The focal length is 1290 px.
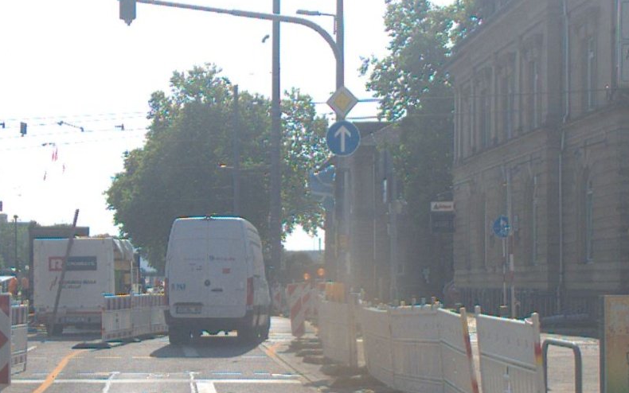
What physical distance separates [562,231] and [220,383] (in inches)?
1027

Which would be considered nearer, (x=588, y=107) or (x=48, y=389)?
(x=48, y=389)

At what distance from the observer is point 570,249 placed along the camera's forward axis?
41.4 m

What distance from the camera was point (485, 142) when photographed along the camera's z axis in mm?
51293

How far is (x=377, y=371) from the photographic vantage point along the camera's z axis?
1787 centimetres

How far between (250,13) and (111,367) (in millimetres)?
6406

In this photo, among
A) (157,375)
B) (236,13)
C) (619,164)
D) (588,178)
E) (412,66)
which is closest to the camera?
(157,375)

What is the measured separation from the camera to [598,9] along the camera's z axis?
3942 cm

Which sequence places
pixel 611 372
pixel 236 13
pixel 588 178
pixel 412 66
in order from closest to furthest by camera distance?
pixel 611 372, pixel 236 13, pixel 588 178, pixel 412 66

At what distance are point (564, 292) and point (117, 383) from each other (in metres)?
21.4

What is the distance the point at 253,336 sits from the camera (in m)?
27.7

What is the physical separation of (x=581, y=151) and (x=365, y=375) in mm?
23725

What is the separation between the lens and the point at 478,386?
38.3ft

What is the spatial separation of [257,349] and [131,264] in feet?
40.0

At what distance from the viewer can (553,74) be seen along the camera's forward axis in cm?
4247

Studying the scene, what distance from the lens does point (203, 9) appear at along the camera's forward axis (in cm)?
2235

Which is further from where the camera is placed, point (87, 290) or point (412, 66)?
point (412, 66)

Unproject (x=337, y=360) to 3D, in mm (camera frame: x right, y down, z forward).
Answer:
(391, 2675, 21969)

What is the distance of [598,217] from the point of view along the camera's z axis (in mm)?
38765

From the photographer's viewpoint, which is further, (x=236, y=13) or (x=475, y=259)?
(x=475, y=259)

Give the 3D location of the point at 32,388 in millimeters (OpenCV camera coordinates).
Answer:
(-3727, 2420, 16683)

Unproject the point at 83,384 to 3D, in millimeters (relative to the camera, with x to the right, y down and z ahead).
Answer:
(-3192, 2467, 17453)

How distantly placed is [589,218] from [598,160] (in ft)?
8.58
